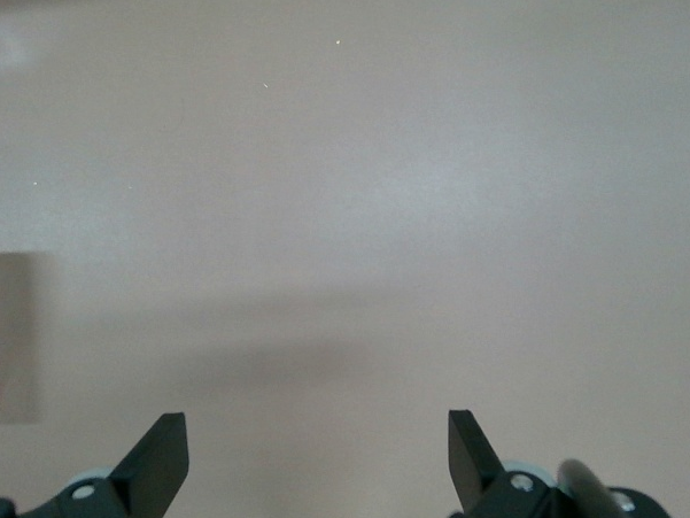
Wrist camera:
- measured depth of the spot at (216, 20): 0.613 meters
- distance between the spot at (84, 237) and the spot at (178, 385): 0.255 meters
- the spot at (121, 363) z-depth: 0.651 meters
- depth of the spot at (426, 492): 0.635 meters
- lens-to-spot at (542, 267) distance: 0.607 meters
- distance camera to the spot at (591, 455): 0.617 meters
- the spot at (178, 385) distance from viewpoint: 0.648 meters
